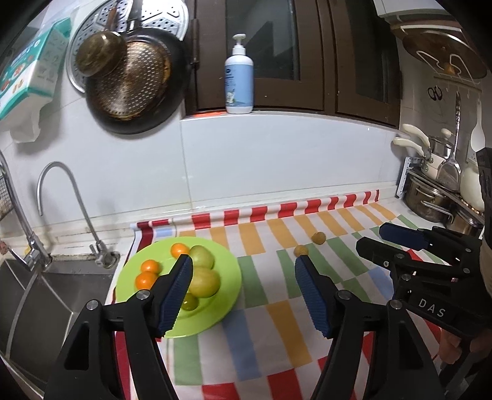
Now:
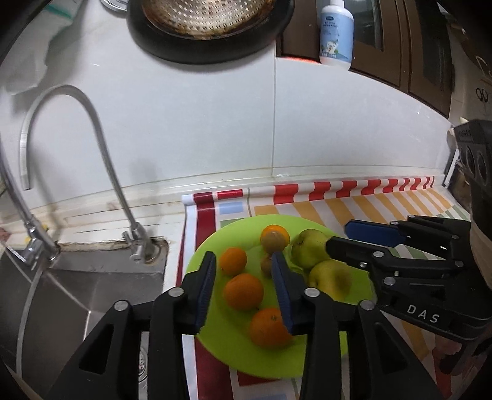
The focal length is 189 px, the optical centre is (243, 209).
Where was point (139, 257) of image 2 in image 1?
[99, 262]
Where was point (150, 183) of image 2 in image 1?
[111, 215]
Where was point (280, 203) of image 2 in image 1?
[200, 228]
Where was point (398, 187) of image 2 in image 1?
[325, 206]
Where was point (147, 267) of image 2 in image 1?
[106, 270]
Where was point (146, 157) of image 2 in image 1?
[107, 197]
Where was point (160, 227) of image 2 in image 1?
[118, 245]
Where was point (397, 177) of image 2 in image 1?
[322, 197]
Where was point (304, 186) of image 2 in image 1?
[215, 215]
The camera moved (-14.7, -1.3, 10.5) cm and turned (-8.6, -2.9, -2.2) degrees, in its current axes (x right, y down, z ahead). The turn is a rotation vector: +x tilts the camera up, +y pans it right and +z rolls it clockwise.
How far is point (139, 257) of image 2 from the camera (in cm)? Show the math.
Same point in image 1: (99, 262)
Lens distortion: too large to triangulate
Depth by eye: about 22.3 cm
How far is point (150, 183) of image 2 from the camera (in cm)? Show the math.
Same point in image 1: (111, 215)
Lens distortion: too large to triangulate
Depth by eye: about 29.8 cm
